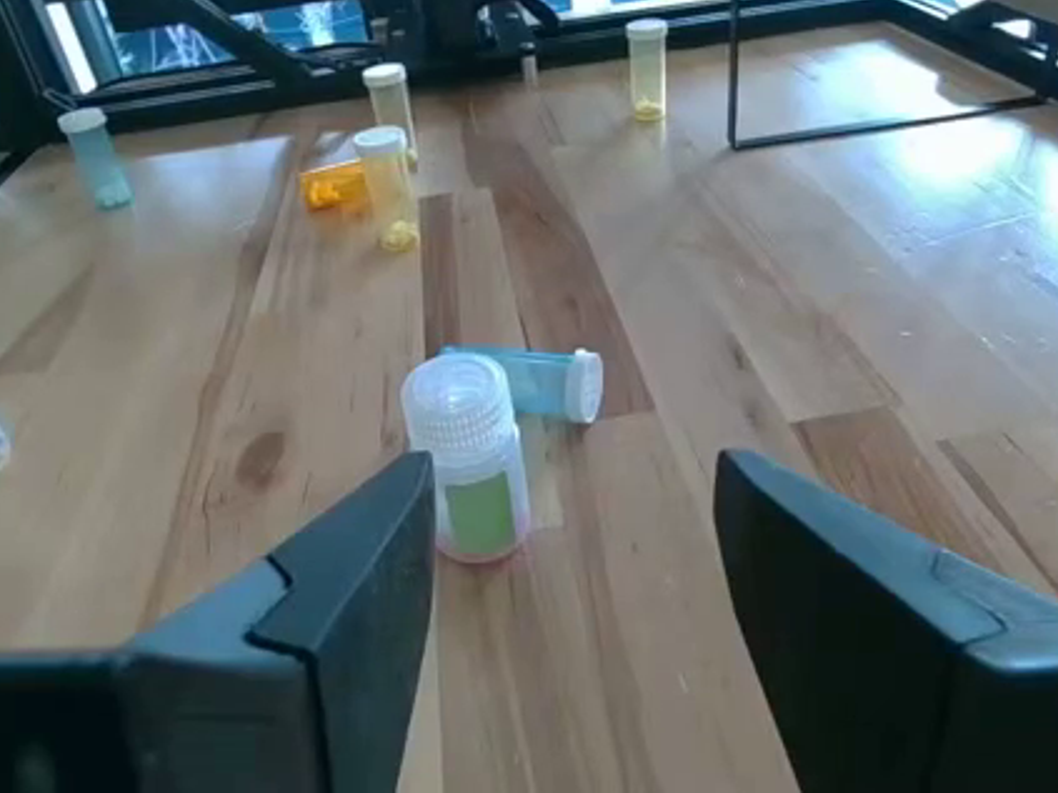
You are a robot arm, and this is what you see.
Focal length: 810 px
Input: The white cap at (453,391) width?
Output: It's about 1.2 in across.
Input: How far into the scene is the pale yellow bottle at (381,143), counting from the camera?
Output: About 16.1 in.
Input: Is the white cap at (453,391) nearer the camera than the light blue bottle at (98,163), or is it the reverse?
Output: The white cap is nearer.
